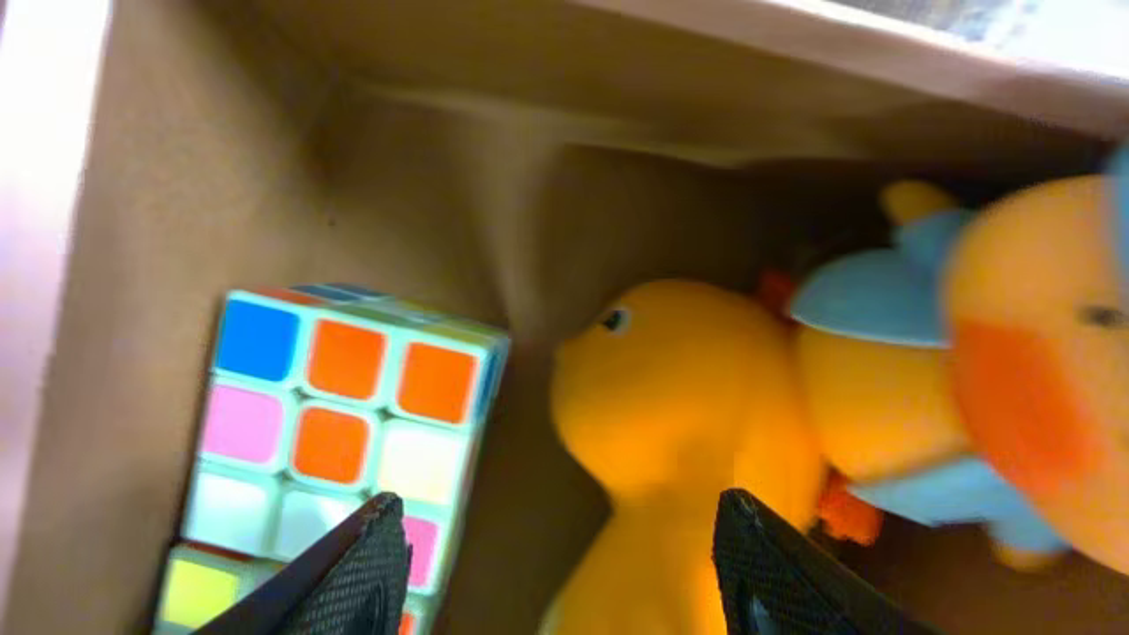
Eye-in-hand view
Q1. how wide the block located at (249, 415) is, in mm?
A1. 19 millimeters

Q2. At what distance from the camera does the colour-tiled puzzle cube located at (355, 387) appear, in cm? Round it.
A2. 12 centimeters

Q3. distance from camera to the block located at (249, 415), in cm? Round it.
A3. 12 centimeters

